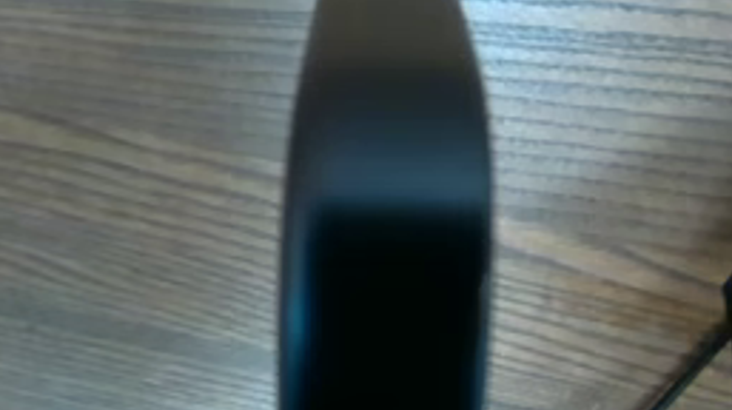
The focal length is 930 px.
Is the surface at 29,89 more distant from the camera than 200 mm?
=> yes
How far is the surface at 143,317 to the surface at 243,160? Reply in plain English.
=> Taking depth into account, the surface at 143,317 and the surface at 243,160 are 7.2 cm apart.
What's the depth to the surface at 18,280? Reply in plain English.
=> From the viewpoint of this photo, the surface at 18,280 is 34.7 cm away.
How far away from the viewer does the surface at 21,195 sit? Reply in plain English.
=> The distance between the lens and the surface at 21,195 is 34.0 cm.
